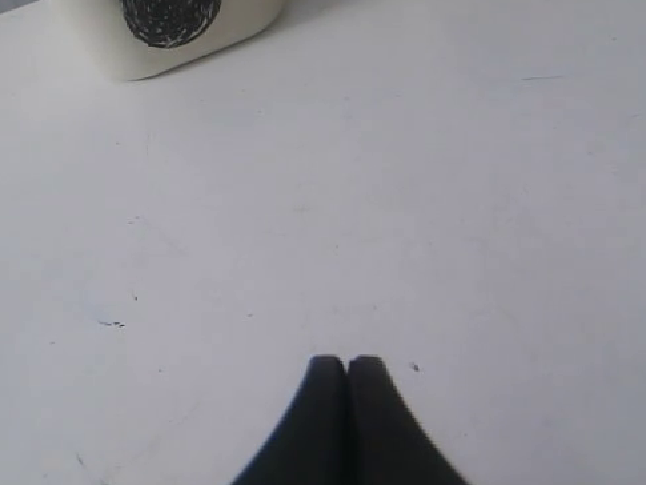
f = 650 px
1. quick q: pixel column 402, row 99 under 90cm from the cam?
Yes.
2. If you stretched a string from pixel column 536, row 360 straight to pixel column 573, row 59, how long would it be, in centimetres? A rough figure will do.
Straight line: 21cm.
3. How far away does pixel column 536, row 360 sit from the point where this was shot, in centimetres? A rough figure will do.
It's about 26cm away.
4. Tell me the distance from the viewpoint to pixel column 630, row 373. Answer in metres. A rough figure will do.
Somewhere near 0.24m.
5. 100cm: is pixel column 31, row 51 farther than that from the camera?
No.
